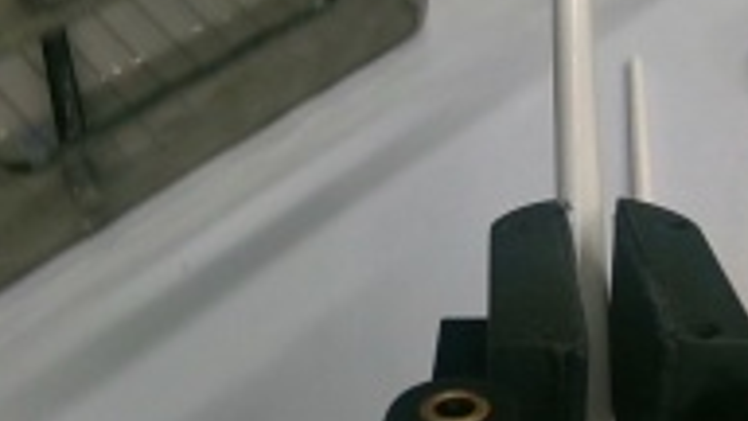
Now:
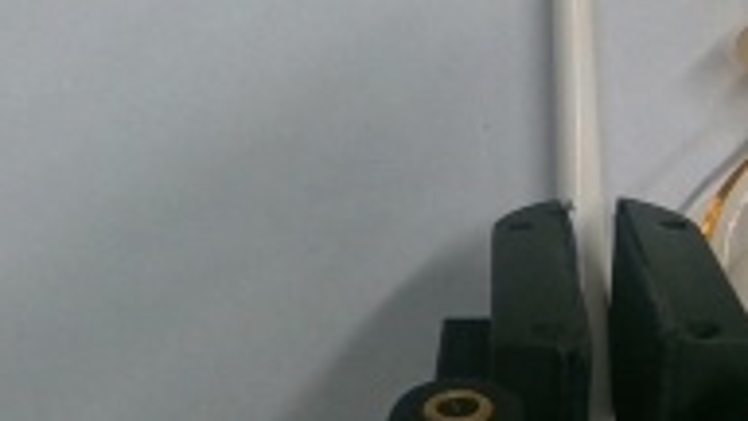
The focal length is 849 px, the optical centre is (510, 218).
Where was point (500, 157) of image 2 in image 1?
out of view
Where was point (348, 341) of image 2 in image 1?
out of view
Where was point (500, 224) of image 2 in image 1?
on the gripper
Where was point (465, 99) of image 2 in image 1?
hidden
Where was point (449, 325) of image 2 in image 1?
on the gripper
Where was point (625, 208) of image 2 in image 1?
on the gripper
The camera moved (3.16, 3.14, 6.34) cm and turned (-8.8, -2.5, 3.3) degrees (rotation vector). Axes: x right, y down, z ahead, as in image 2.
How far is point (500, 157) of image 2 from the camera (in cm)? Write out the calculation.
Match in image 1: out of view, so can't triangulate
Depth by eye ~ 12.2 cm
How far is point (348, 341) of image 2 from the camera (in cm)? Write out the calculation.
Match in image 1: out of view, so can't triangulate
Depth by eye ~ 10.9 cm
